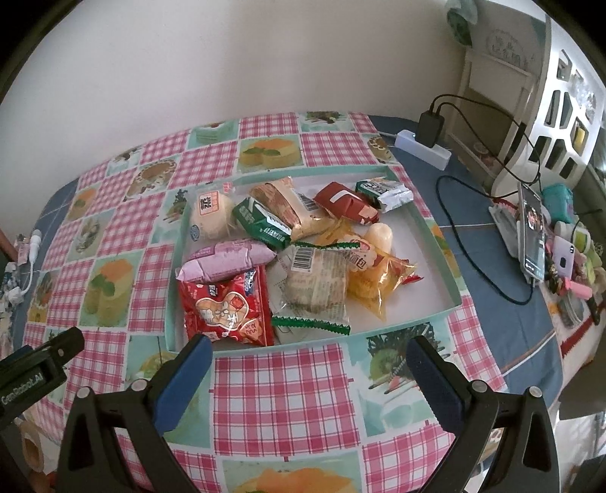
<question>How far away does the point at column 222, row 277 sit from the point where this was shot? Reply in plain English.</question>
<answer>Approximately 209mm.</answer>
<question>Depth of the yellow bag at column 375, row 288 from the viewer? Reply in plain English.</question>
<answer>Somewhere near 194mm.</answer>
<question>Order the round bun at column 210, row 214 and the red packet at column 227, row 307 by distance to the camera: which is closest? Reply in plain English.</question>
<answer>It's the red packet.</answer>
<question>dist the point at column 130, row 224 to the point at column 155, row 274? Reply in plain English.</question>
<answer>They're about 136mm apart.</answer>
